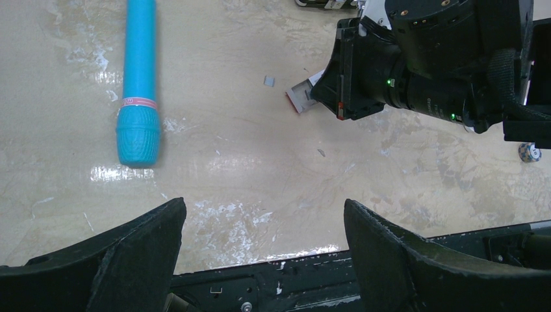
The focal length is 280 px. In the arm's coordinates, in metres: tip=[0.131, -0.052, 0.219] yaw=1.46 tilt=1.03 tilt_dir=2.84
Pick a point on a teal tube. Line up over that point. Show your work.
Teal tube: pixel (138, 123)
Going straight down, the gripper lands at: (219, 203)
Offset right in the picture ≈ -0.092 m
Offset up in the picture ≈ 0.082 m
Picture right, in the arm's axes = (cos(yaw), sin(yaw)) = (cos(1.46), sin(1.46)) = (0.111, 0.994)
Picture up, in the arm's axes = (-sin(yaw), cos(yaw)) = (-0.994, 0.111)
Move = offset right · picture right + offset up · picture up = -0.092 · (0.111, 0.994) + 0.082 · (-0.994, 0.111) = (-0.092, -0.082) m
New position = tip + move = (0.131, -0.052) + (-0.092, -0.082) = (0.039, -0.134) m
Distance to move = √((-0.092)² + (-0.082)²) = 0.123 m
Already lined up (within 0.02 m)? 0.123 ≥ 0.02, so no
